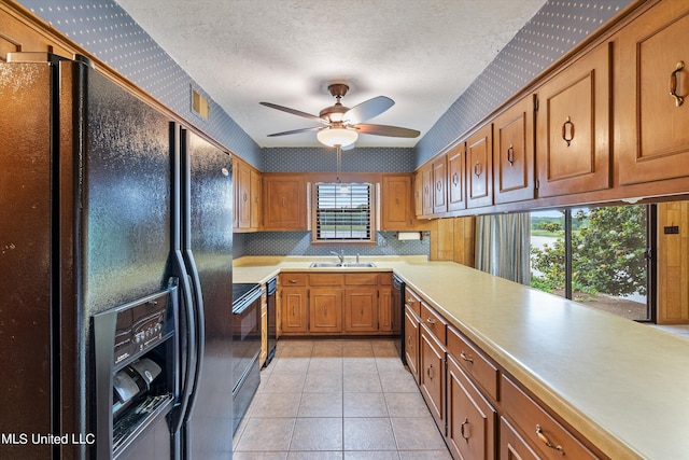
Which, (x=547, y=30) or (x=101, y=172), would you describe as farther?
(x=547, y=30)

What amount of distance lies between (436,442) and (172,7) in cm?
299

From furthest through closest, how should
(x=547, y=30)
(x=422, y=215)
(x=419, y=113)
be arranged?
(x=422, y=215), (x=419, y=113), (x=547, y=30)

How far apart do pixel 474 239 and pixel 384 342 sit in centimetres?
188

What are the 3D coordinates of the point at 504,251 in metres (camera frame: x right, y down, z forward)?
(2.17, 0.29, 4.40)

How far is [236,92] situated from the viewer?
275 cm

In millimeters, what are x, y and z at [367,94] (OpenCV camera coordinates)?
(199, -1166, 2785)

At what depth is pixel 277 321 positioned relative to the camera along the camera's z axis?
3.94m

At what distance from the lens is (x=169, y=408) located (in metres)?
1.06

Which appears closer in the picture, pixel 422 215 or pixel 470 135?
pixel 470 135

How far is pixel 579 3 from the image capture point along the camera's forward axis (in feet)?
4.62

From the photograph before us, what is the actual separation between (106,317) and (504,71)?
2.40 metres

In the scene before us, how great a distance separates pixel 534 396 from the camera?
108cm

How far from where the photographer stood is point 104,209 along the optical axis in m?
0.80

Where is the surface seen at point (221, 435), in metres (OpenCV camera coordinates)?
(-0.58, 0.97, 1.53)

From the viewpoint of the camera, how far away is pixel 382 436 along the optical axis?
220cm

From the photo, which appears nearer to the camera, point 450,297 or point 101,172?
point 101,172

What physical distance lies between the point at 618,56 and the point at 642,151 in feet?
1.26

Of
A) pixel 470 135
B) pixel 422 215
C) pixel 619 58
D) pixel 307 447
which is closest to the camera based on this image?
pixel 619 58

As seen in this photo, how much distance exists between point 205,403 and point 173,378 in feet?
1.13

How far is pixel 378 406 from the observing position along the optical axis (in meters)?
2.56

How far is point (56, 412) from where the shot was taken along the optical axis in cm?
74

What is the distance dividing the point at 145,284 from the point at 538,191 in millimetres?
1790
